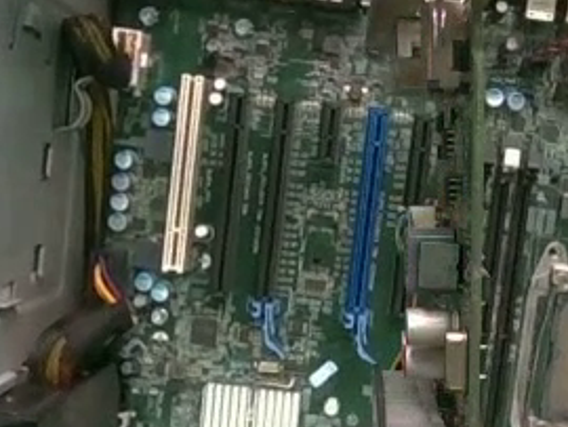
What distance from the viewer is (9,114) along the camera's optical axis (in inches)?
11.21

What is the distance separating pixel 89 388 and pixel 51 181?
8.1cm

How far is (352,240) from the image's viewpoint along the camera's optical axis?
1.213 ft

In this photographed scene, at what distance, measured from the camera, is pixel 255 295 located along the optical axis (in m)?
0.371

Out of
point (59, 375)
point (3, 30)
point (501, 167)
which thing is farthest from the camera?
point (501, 167)

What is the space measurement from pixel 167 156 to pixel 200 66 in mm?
43

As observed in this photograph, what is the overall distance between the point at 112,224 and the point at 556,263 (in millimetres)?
199

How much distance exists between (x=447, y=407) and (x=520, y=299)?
24.3cm

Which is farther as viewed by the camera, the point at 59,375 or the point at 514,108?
the point at 514,108

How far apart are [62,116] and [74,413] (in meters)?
0.115

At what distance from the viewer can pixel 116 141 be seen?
14.89 inches

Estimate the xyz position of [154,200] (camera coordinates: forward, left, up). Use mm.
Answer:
(377, 57, 5)

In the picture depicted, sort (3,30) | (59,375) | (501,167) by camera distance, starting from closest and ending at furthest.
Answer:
(3,30)
(59,375)
(501,167)

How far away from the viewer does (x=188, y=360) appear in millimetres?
379

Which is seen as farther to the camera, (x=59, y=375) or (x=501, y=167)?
(x=501, y=167)

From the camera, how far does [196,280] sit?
378mm

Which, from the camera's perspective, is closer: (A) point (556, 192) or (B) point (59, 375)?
(B) point (59, 375)

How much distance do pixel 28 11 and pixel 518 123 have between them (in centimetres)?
20.7

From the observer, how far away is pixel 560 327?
0.366m

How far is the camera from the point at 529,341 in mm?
368

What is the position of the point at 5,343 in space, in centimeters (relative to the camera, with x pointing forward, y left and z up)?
(29.8, 9.7, -4.6)

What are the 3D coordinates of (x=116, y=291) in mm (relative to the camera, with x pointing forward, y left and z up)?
(341, 67, -32)

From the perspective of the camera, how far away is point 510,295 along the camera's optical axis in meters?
0.367
